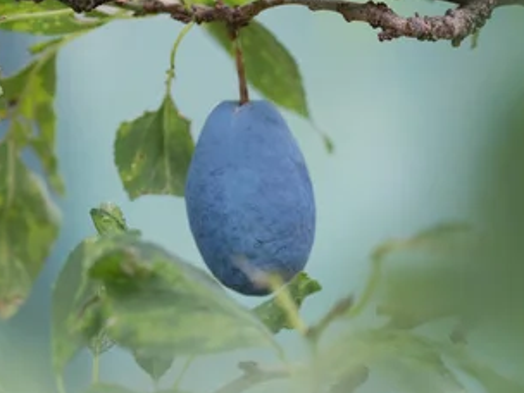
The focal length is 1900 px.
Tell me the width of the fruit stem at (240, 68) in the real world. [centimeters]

Approximately 0.2 centimeters

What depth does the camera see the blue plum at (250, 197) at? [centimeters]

Approximately 47.7 centimeters

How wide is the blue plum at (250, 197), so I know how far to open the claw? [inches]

Approximately 1.2 inches

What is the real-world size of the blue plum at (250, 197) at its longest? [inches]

Approximately 1.9 inches

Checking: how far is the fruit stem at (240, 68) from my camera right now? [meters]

Approximately 0.500 meters

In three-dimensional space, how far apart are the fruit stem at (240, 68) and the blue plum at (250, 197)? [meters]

Approximately 0.042 meters

